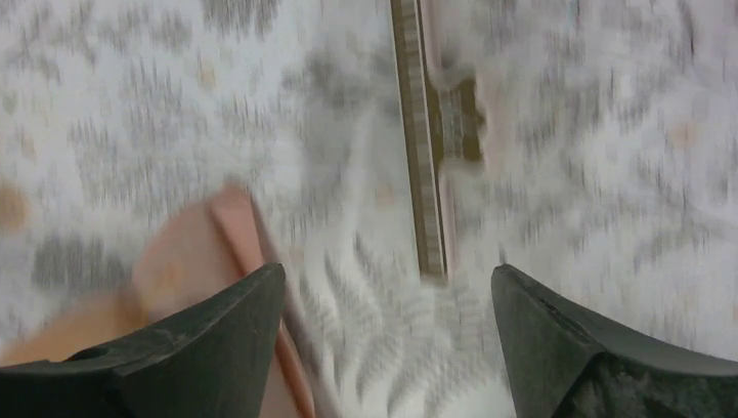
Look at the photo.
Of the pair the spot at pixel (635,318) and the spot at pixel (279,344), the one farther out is the spot at pixel (279,344).
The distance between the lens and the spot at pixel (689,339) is 0.201 meters.
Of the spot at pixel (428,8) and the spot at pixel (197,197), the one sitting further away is the spot at pixel (197,197).
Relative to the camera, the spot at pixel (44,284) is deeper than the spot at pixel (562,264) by 0.062 meters.
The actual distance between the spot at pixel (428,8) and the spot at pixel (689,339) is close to 0.198 meters.
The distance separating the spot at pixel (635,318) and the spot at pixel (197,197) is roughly 0.230 meters.
